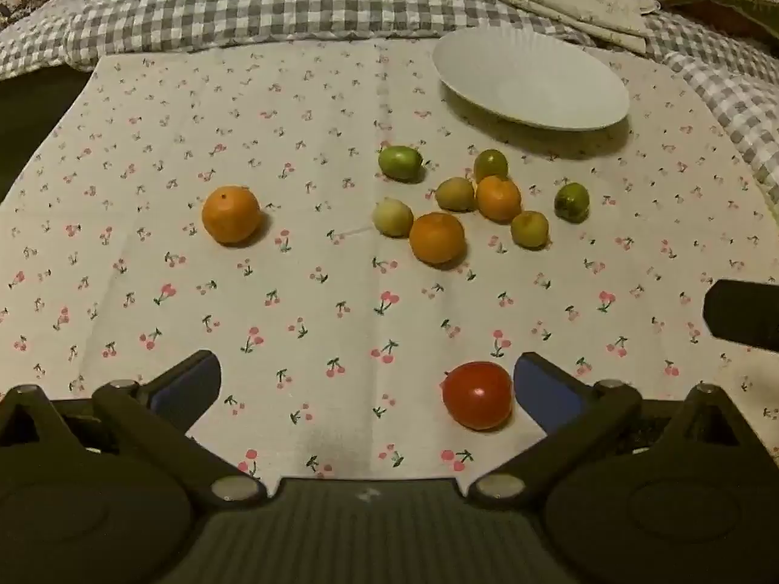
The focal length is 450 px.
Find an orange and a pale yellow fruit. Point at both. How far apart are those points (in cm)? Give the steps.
Orange: at (229, 212), depth ~ 29.6 cm
Pale yellow fruit: at (391, 215), depth ~ 30.6 cm
Difference across the image ~ 11.0 cm
Depth difference = 30.6 - 29.6 = 1.0 cm
Total distance = sqrt(difference across the image**2 + depth difference**2) = sqrt(11.0**2 + 1.0**2) = 11.0 cm
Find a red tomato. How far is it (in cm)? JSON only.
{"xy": [475, 390], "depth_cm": 21.6}
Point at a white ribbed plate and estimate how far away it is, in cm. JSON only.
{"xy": [532, 78], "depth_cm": 45.6}
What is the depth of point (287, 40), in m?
0.51
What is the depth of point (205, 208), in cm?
30.0
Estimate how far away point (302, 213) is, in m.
0.33
